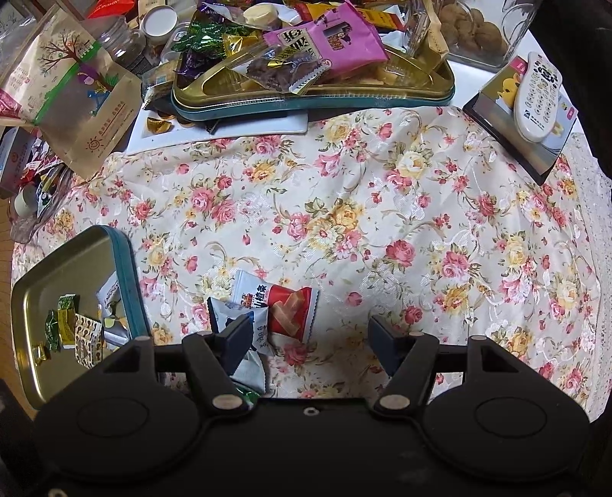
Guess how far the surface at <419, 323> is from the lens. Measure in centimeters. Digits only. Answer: 23.4
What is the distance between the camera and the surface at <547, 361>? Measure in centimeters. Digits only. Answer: 20.7
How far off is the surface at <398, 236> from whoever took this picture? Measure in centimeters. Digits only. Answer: 24.2
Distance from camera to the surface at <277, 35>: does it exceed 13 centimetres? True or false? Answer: True.
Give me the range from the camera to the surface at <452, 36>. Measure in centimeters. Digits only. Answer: 25.2
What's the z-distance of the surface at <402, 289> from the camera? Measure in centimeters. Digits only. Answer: 23.9
